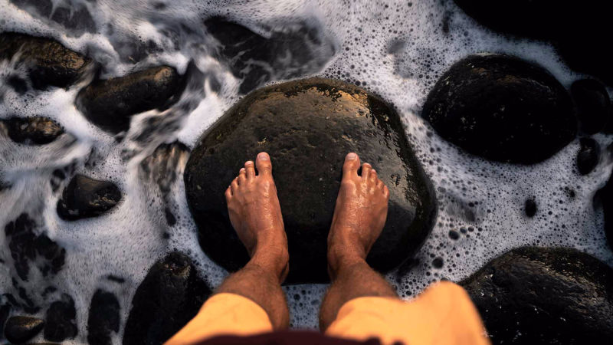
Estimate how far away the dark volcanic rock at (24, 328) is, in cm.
226.8
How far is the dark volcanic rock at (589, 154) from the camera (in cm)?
216.8
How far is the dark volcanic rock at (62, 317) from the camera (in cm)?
228.9
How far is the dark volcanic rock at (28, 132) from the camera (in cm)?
231.6
